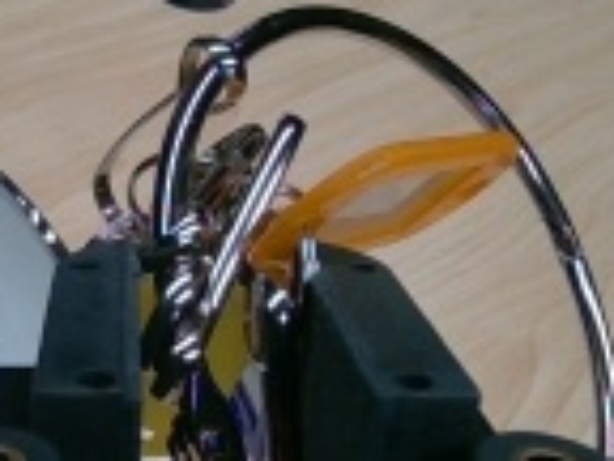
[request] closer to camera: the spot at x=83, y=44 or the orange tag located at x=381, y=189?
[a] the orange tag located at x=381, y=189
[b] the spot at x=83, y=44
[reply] a
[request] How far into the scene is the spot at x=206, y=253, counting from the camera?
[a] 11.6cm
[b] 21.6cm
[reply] a
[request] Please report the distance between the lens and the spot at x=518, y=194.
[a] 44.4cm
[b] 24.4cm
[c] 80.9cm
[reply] a
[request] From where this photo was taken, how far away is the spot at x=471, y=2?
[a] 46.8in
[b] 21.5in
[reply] b
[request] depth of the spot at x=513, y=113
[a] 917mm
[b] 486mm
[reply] b
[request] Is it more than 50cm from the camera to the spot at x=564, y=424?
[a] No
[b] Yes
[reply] a
